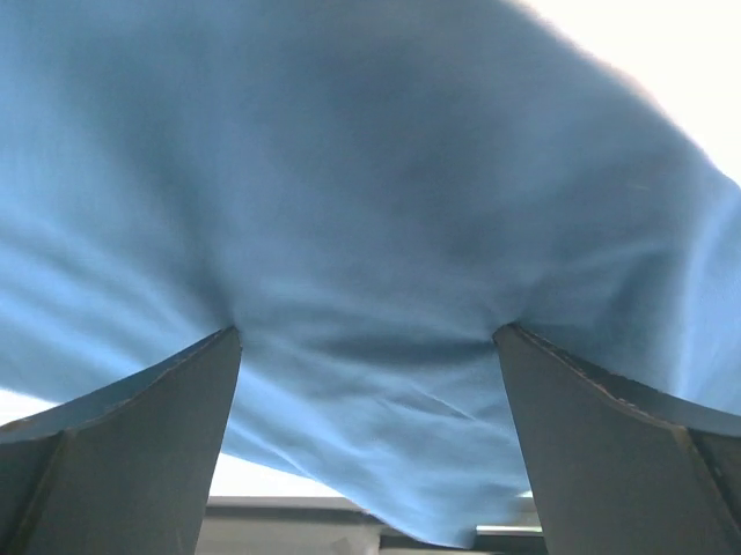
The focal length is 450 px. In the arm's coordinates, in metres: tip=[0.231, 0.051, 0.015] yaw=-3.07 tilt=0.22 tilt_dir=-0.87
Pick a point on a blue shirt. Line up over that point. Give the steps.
Blue shirt: at (371, 174)
Going straight down, the gripper lands at: (367, 336)
Offset right in the image ≈ 0.001 m
Offset up in the image ≈ 0.058 m
Image right, in the arm's axes = (cos(yaw), sin(yaw)) = (cos(-3.07), sin(-3.07)) = (-0.997, -0.072)
Image up, in the arm's axes = (-sin(yaw), cos(yaw)) = (0.072, -0.997)
Move = offset right · image right + offset up · image up = 0.001 · (-0.997, -0.072) + 0.058 · (0.072, -0.997) = (0.003, -0.058) m
Target = tip + move = (0.231, 0.051) + (0.003, -0.058) = (0.234, -0.007) m
Distance to move = √(0.003² + (-0.058)²) = 0.058 m
Already lined up (within 0.02 m)? 0.058 ≥ 0.02, so no
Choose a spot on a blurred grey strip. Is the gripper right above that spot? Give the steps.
Blurred grey strip: at (290, 509)
Going straight down, the gripper lands at: (367, 336)
Offset right in the image ≈ -0.052 m
Offset up in the image ≈ -0.178 m
Image right, in the arm's axes = (cos(yaw), sin(yaw)) = (cos(-3.07), sin(-3.07)) = (-0.997, -0.072)
Image up, in the arm's axes = (-sin(yaw), cos(yaw)) = (0.072, -0.997)
Move = offset right · image right + offset up · image up = -0.052 · (-0.997, -0.072) + (-0.178) · (0.072, -0.997) = (0.039, 0.181) m
Target = tip + move = (0.231, 0.051) + (0.039, 0.181) = (0.270, 0.232) m
Distance to move = √(0.039² + 0.181²) = 0.185 m
Lined up (within 0.02 m)? 0.185 ≥ 0.02, so no
